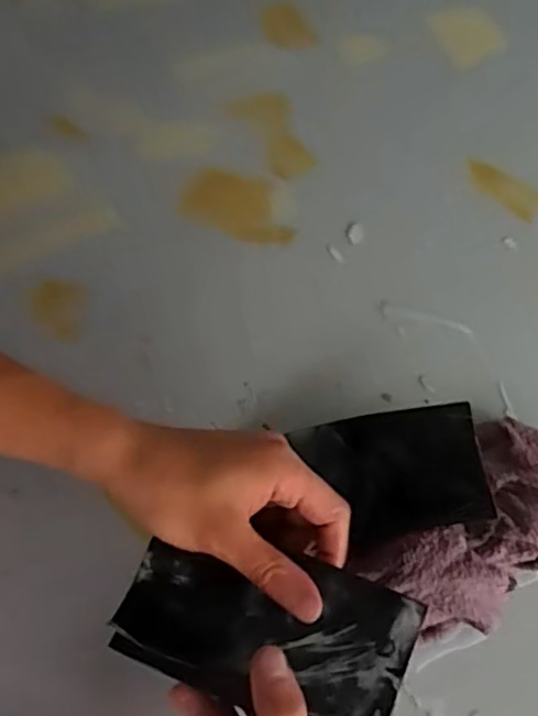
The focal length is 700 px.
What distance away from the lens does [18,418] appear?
343 millimetres

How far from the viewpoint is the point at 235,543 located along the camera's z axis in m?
0.330

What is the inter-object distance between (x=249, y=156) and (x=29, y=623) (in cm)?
37.9

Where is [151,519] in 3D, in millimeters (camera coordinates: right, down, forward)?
(-57, 78, 334)

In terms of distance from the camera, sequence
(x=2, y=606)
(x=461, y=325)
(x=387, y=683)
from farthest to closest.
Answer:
(x=461, y=325) → (x=2, y=606) → (x=387, y=683)

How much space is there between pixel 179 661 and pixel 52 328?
10.51 inches

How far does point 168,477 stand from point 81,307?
0.218 metres

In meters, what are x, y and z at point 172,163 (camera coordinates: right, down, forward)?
(-0.076, -0.153, 0.559)

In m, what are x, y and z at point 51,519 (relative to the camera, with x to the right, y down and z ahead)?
(-0.142, 0.106, 0.451)

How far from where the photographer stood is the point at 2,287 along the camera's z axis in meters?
0.502

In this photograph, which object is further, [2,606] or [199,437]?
[2,606]

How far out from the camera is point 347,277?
1.705 feet

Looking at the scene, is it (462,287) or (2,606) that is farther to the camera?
(462,287)

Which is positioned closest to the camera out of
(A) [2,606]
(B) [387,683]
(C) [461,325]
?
(B) [387,683]

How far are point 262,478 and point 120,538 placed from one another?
0.532 ft

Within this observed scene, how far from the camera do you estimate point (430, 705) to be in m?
0.404

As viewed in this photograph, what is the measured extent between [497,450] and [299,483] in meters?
0.170

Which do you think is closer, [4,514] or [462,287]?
[4,514]

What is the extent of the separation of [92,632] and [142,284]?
242 millimetres

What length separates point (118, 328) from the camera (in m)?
0.507

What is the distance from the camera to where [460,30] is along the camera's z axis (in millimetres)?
622

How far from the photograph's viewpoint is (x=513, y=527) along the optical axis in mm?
391

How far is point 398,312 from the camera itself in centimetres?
50.8
